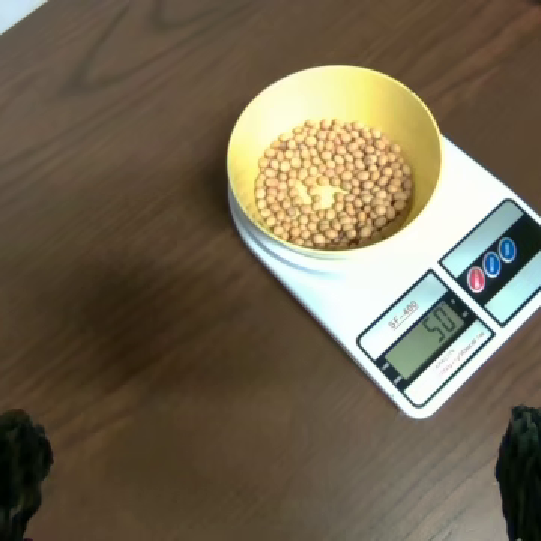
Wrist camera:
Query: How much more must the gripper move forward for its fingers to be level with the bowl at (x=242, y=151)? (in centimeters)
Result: 23 centimeters
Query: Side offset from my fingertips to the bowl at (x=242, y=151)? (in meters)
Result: 0.02 meters to the left
